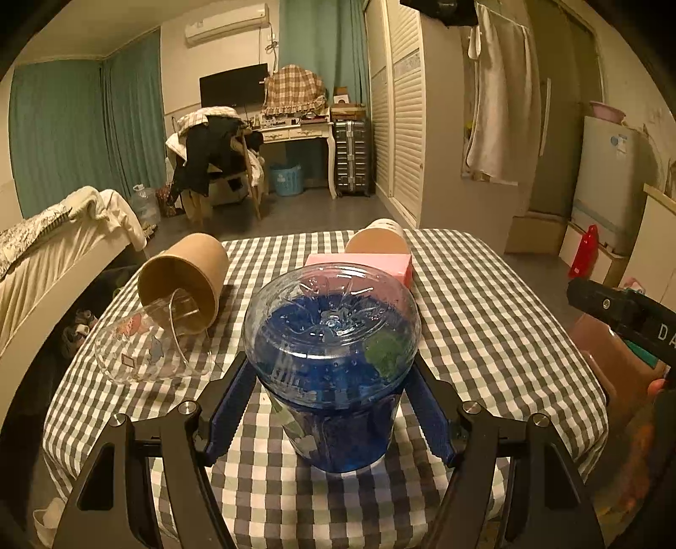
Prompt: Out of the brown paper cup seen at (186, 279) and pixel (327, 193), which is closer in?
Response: brown paper cup seen at (186, 279)

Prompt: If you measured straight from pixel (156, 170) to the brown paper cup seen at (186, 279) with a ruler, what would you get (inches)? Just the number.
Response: 126.8

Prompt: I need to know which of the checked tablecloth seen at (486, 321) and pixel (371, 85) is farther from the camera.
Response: pixel (371, 85)

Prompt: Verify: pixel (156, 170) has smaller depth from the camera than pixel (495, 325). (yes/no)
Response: No

